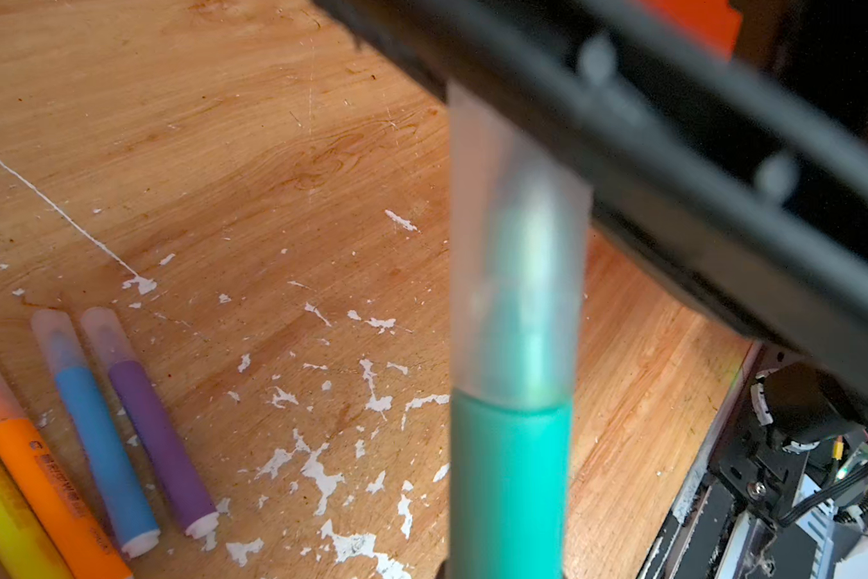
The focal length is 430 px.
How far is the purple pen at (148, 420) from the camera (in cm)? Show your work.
Actual size ≈ 13.6 cm
Endpoints: (91, 308), (206, 534)
Apparent size = sqrt((206 - 91)^2 + (534 - 308)^2) = 254 px
Distance from the camera = focal length * actual size / apparent size = 430 * 13.6 / 254 = 23.0 cm
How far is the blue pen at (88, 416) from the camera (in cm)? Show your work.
Actual size ≈ 13.5 cm
Endpoints: (43, 309), (145, 552)
Apparent size = sqrt((145 - 43)^2 + (552 - 309)^2) = 264 px
Distance from the camera = focal length * actual size / apparent size = 430 * 13.5 / 264 = 22.0 cm
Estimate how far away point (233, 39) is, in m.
0.377
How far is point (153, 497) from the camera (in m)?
0.224
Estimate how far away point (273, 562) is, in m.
0.229
